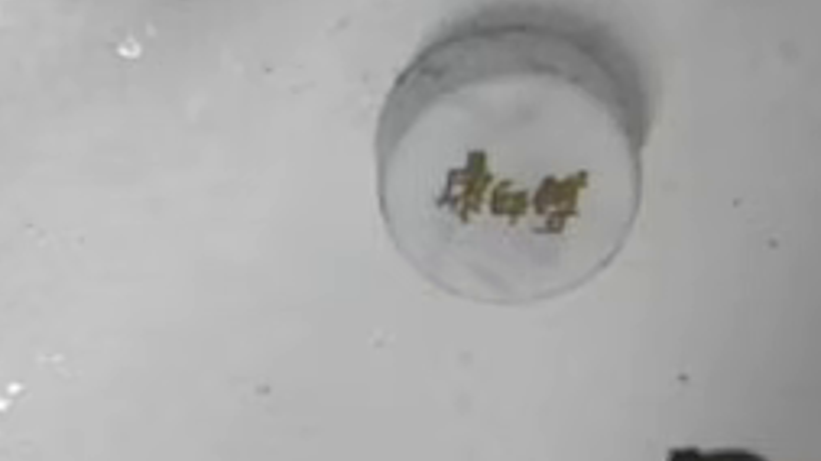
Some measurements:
**Need depth of the cap from the camera. I need it in meters. Return JSON.**
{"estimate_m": 0.169}

**What's the grasp width for the cap? I need it in meters. Return JSON.**
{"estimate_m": 0.028}

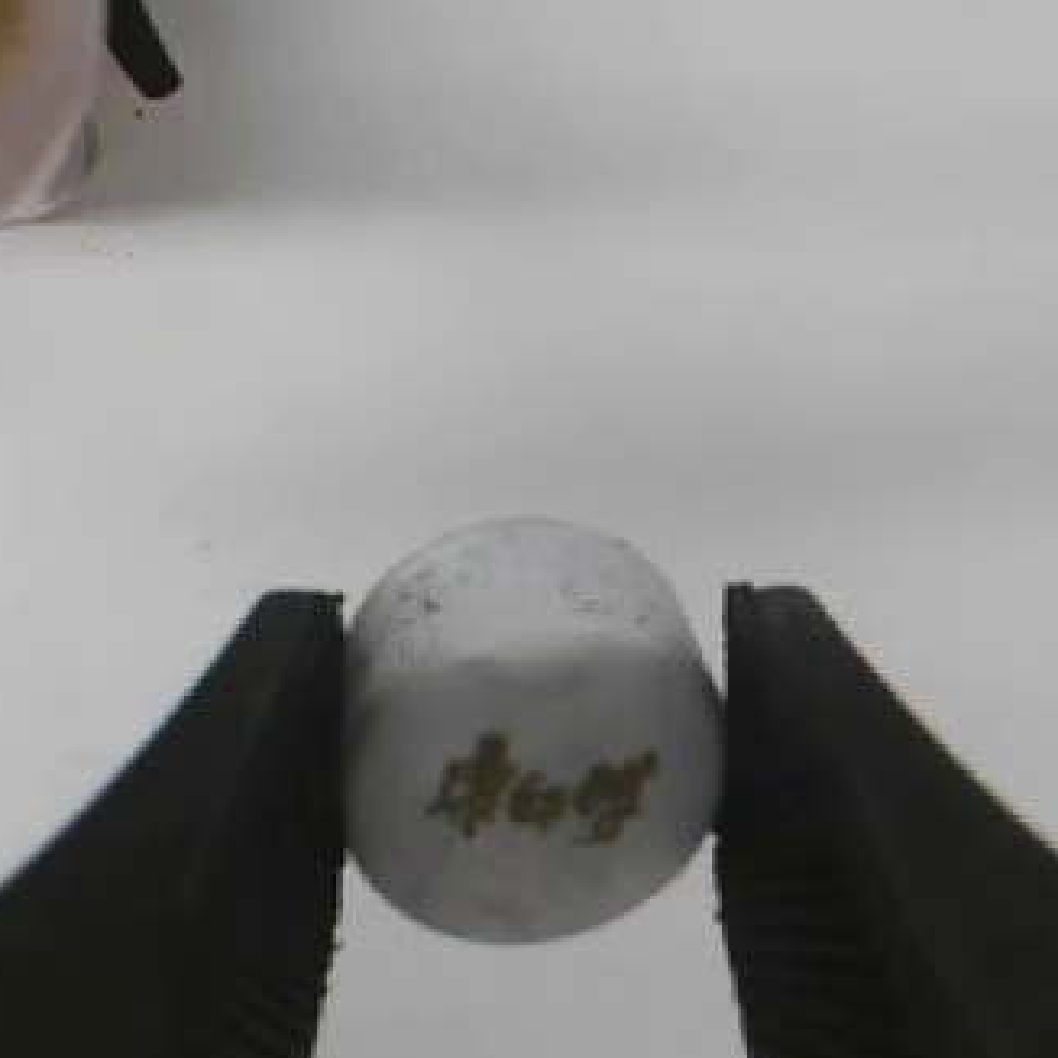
**Need depth of the white cap from the camera. I need it in meters. Return JSON.**
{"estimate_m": 0.107}

**What's the grasp width for the white cap? I need it in meters. Return JSON.**
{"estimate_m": 0.026}

